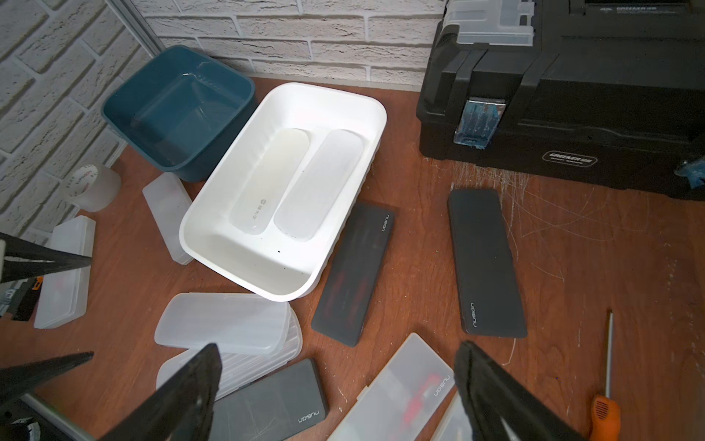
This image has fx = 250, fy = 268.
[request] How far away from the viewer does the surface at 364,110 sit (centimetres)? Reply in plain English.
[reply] Seen from the camera, the surface at 364,110 lies at a depth of 44.8 centimetres.
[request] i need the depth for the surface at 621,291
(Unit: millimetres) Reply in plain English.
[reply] The camera sees the surface at 621,291 at a depth of 327 millimetres.
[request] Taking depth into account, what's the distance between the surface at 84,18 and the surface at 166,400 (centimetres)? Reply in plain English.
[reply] The 3D distance between the surface at 84,18 and the surface at 166,400 comes to 86.9 centimetres.
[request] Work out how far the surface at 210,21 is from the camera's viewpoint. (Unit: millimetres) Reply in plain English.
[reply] The camera sees the surface at 210,21 at a depth of 583 millimetres.
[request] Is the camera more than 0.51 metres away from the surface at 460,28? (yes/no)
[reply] no
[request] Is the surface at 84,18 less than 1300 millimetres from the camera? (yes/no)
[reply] yes
